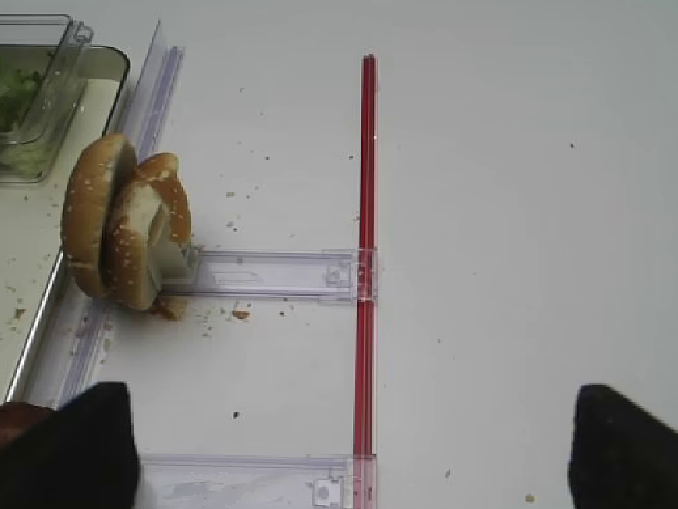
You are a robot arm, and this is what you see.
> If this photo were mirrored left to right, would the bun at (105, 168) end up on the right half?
Yes.
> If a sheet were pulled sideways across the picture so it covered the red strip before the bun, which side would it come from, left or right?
Right.
